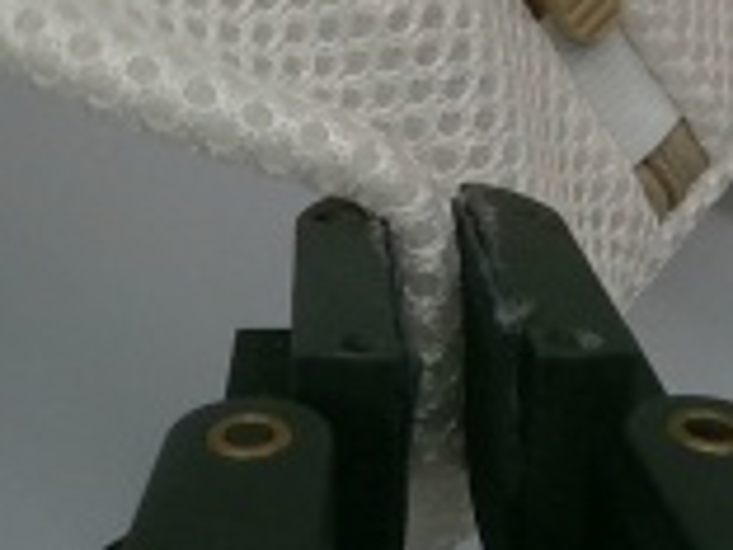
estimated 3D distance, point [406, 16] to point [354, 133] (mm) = 22
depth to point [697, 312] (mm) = 197
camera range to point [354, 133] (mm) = 101
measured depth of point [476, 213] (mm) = 99
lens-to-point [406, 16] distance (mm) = 115
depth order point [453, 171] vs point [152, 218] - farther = point [152, 218]
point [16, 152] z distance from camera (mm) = 242
